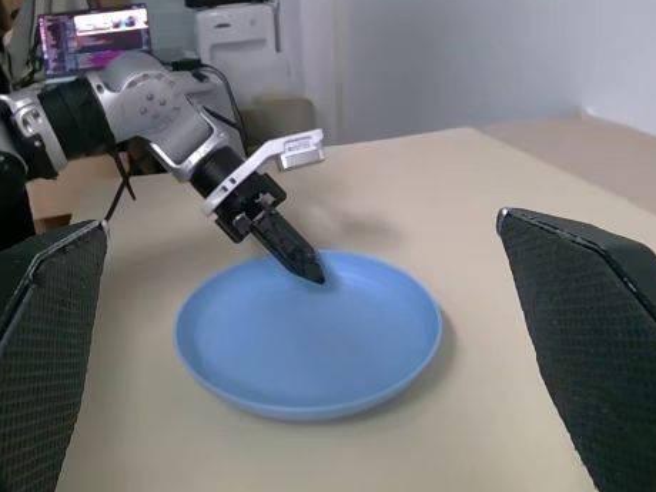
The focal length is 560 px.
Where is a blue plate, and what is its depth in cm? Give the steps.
Location: (288, 347)
Endpoints: (177, 346), (441, 327)
Apparent span = √((441 − 177)² + (346 − 327)²) = 265 px
Actual span ≈ 17.8 cm
Distance = focal length × actual span ÷ apparent span = 560 × 17.8 ÷ 265 = 37.6 cm
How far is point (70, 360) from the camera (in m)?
0.080
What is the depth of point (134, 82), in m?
0.435
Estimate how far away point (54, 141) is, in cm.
42.1
